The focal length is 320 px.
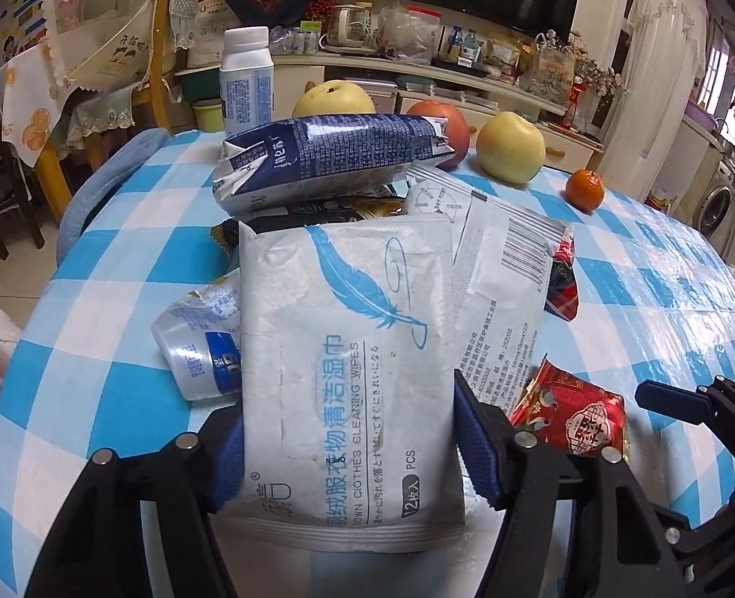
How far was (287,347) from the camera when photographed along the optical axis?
3.87 inches

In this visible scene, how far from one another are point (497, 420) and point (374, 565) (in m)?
0.077

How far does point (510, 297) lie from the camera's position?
13.4cm

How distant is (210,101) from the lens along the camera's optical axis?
1051 mm

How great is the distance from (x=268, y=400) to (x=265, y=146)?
0.351 ft

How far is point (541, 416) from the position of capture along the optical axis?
0.418ft

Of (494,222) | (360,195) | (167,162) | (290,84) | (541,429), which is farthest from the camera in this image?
(290,84)

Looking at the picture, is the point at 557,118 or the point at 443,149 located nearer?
the point at 443,149

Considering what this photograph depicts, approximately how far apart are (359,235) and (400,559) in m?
0.130

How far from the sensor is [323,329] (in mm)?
102

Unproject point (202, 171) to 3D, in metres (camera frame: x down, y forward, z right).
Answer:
(-0.123, 0.255, -0.158)

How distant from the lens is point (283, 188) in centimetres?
13.7

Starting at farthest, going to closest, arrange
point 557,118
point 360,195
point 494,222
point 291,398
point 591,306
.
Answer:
point 557,118, point 591,306, point 360,195, point 494,222, point 291,398

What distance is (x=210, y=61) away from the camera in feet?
3.027

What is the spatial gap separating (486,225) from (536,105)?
1.486 metres

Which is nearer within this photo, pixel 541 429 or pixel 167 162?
pixel 541 429

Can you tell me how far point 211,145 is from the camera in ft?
0.973

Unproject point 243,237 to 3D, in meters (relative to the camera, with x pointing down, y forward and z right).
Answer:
(-0.023, 0.111, -0.047)

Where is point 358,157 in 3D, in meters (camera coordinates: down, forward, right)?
(-0.068, 0.141, -0.004)

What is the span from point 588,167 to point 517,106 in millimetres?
596

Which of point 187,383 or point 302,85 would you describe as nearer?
point 187,383

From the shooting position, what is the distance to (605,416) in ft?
0.361

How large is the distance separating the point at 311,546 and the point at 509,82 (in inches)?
65.71
